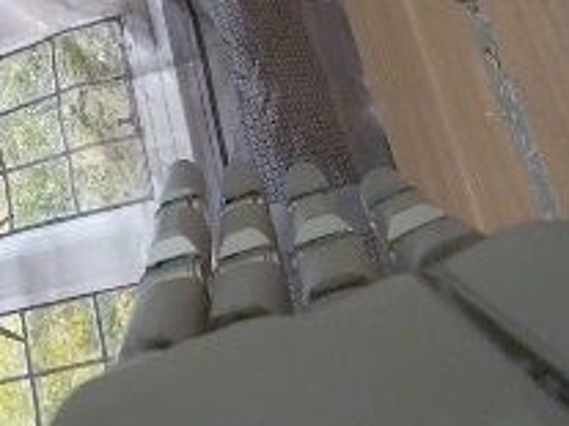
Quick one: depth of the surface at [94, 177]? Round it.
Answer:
52 cm.
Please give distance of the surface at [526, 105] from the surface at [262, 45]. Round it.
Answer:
29 cm.
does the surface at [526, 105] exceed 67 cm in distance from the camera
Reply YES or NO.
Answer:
NO.
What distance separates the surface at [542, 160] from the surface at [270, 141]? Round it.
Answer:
27 cm.
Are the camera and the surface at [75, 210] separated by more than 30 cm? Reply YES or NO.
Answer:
YES.
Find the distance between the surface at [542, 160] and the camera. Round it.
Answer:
32 cm.
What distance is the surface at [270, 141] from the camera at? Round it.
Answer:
55 cm.
